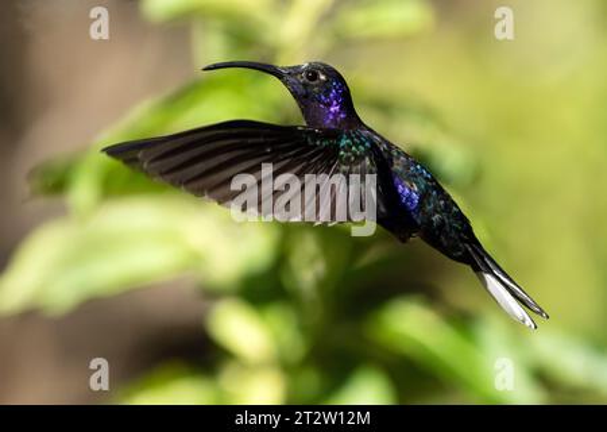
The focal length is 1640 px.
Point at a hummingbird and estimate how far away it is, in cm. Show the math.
Position in the image: (325, 154)
Edges: (111, 146), (544, 312)
Apparent size = sqrt((544 - 111)^2 + (312 - 146)^2) = 464 px
Actual size ≈ 16.0 cm
Depth = focal length * actual size / apparent size = 1640 * 16.0 / 464 = 56.6 cm
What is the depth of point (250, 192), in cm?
55.8
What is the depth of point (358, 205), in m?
0.549
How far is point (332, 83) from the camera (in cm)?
57.3
